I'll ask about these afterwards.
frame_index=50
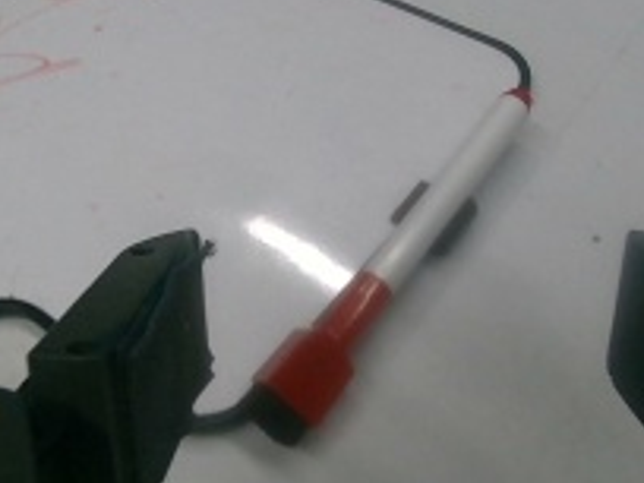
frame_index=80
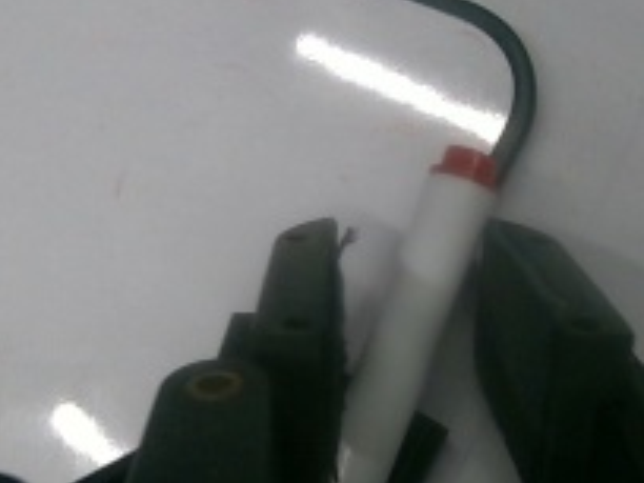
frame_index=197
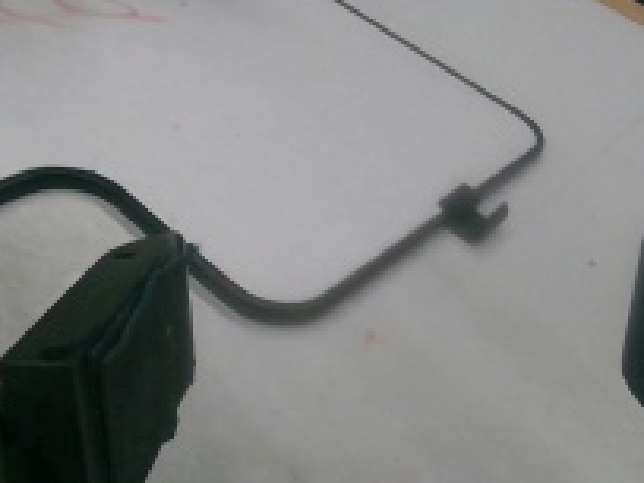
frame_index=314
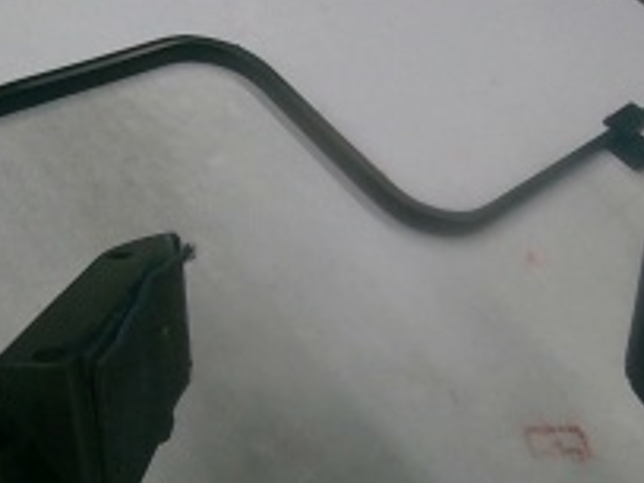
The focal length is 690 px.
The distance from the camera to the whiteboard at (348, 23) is 196 mm.
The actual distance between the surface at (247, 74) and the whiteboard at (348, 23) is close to 39 mm.
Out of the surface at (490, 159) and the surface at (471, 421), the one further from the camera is the surface at (490, 159).
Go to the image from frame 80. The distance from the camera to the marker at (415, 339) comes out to 90 mm.
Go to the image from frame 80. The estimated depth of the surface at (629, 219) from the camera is 108 mm.
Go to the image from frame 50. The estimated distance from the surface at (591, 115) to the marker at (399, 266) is 87 mm.
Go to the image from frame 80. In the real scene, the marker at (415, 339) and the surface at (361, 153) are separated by 42 mm, point to point.
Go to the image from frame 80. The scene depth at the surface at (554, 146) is 115 mm.
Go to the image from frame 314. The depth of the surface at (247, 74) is 175 mm.
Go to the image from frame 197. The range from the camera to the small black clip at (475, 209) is 224 mm.
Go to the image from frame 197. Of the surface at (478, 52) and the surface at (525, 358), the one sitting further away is the surface at (478, 52).
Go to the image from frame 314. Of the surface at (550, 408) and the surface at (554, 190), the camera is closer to the surface at (550, 408).
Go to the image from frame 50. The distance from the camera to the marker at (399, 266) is 177 mm.
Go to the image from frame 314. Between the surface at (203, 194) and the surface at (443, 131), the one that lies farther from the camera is the surface at (443, 131).
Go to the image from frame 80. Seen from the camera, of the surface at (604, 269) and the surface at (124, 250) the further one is the surface at (124, 250).
